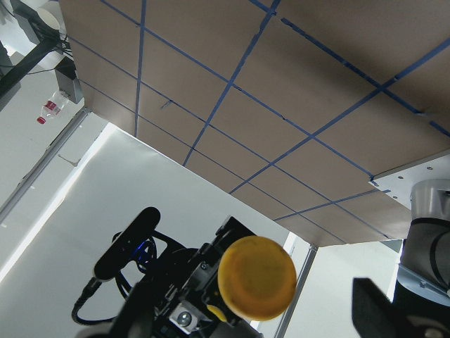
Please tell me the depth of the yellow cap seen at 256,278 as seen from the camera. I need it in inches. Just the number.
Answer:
6.4
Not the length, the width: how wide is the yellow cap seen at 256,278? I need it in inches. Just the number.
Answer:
1.5
